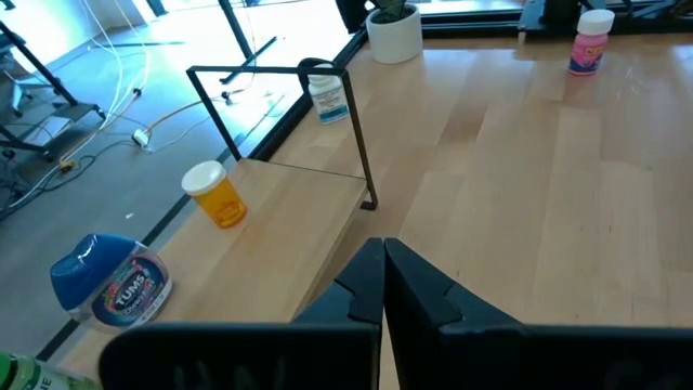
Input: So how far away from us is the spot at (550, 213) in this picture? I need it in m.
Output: 0.37m or so.
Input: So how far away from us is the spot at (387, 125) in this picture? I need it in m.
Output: 0.56m or so.
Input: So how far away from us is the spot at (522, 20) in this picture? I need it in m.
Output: 0.63m or so.
